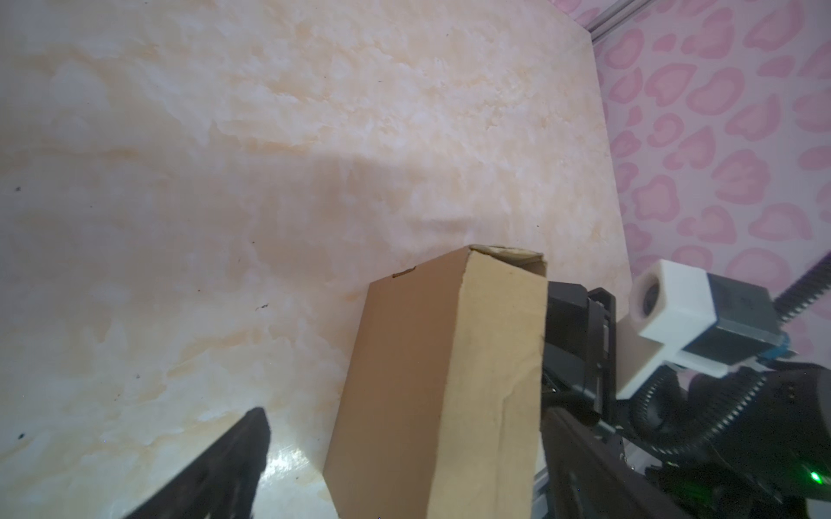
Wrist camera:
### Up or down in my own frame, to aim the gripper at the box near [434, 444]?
down

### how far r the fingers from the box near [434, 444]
3.5 cm

